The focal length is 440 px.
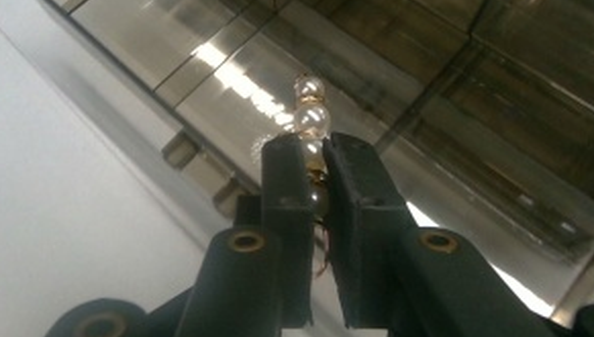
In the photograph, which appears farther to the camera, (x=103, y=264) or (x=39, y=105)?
(x=39, y=105)

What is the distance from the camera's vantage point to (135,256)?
179mm

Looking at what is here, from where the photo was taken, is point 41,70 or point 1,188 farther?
point 41,70

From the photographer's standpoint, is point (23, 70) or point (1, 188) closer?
point (1, 188)

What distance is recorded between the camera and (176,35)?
222mm

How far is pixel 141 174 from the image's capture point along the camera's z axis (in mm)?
192

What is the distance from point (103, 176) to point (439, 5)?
0.495 ft

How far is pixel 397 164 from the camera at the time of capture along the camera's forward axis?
195 mm

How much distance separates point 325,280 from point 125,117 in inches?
4.61

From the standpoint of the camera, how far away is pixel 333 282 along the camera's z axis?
6.92 inches

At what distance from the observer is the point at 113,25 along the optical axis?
0.22 meters

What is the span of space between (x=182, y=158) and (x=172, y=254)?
0.05m

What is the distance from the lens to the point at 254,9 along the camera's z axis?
214mm

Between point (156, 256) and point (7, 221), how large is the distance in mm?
68

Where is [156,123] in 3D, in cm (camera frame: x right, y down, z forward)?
(-6.6, -2.1, 20.2)

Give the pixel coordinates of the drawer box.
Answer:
(413, 33)

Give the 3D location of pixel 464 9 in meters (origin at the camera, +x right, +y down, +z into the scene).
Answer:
(0.049, -0.047, 0.131)

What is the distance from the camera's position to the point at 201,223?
18.4 centimetres
